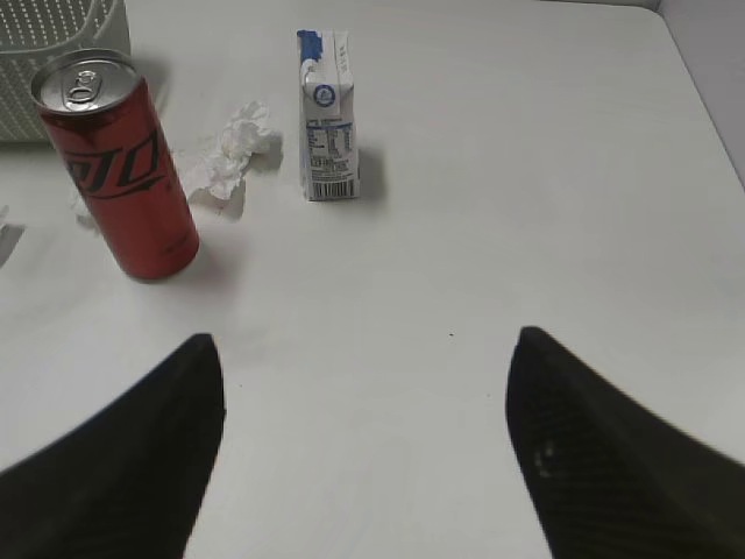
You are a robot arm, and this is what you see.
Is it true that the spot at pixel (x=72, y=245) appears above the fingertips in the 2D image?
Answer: Yes.
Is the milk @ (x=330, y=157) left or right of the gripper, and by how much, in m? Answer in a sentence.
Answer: Lining my fingers up with the milk @ (x=330, y=157) takes a sideways move of 0.022 m left.
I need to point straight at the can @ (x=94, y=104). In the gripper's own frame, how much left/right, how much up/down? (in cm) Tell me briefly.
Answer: Move 12.9 cm left and 2.6 cm up.
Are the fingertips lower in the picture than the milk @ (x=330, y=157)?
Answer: Yes.
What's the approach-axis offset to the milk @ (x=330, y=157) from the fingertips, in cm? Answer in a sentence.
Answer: In the pointing direction, the distance still to close between the jaws and the milk @ (x=330, y=157) is 29.1 cm.
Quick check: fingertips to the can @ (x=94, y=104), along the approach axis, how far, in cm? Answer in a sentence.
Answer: Along the gripper's pointing direction, the can @ (x=94, y=104) lies ahead of the fingertips by 18.8 cm.
